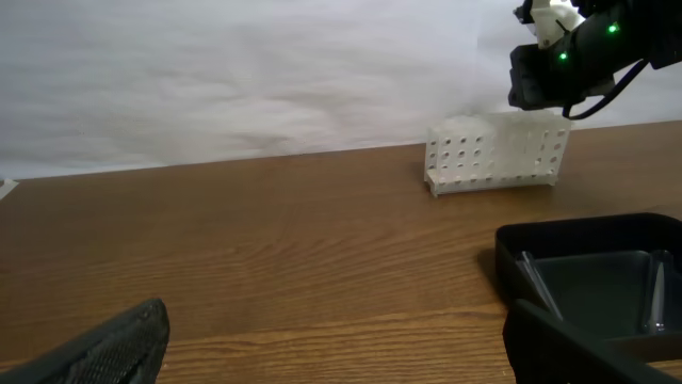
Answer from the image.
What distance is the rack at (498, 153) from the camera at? Roughly 46 cm.
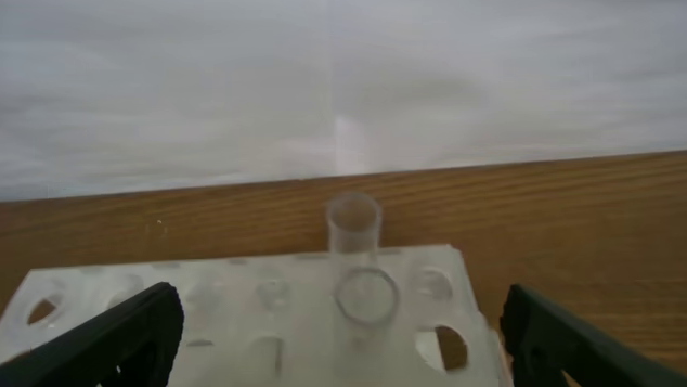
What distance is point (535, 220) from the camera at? Roughly 27 cm.
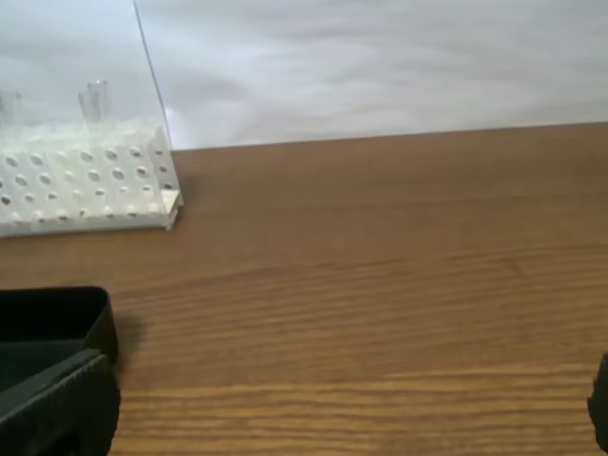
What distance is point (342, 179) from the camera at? Roughly 54 cm.
